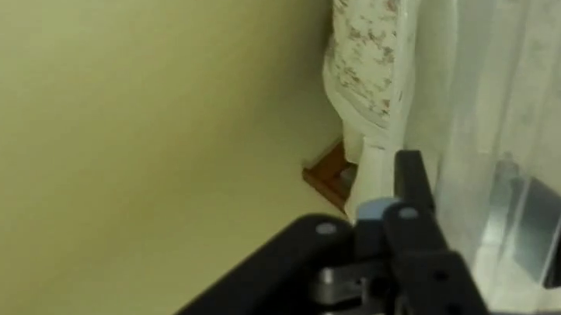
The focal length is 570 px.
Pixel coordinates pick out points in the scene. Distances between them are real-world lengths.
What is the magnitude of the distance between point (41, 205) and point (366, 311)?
4.652 feet

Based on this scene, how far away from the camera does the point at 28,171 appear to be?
1321 millimetres

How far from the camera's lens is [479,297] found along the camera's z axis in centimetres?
9.1

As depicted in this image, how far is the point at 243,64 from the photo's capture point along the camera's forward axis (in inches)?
65.88

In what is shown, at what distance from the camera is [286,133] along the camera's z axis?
201.8 centimetres

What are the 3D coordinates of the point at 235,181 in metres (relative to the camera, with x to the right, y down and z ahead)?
(-0.147, 0.080, 1.967)

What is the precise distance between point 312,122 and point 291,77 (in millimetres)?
209

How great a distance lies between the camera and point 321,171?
2025 millimetres

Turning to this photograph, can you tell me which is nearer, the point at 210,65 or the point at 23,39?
the point at 23,39

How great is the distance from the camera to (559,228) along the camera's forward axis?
0.382 feet

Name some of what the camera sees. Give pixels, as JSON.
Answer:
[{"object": "lid", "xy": [524, 37]}]

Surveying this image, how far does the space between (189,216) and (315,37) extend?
2.329 feet

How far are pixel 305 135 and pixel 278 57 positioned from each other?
1.184ft

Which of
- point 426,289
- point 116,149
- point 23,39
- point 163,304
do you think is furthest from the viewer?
point 163,304

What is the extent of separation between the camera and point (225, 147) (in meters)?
1.892

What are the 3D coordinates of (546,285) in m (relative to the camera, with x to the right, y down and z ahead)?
(0.059, 0.028, 0.121)

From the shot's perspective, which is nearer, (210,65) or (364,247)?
(364,247)

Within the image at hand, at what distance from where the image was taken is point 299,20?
1740mm
